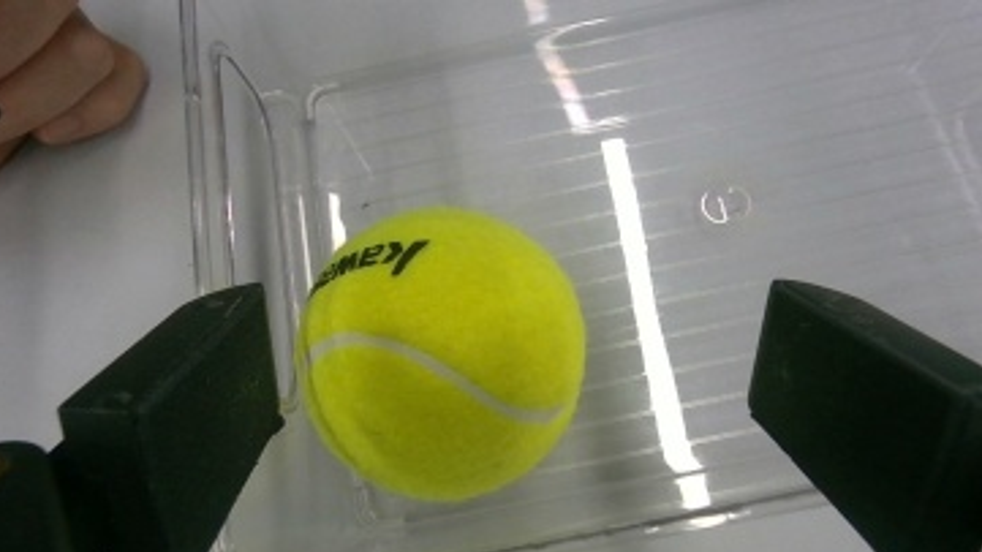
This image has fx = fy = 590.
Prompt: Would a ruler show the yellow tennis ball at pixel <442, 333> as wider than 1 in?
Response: Yes

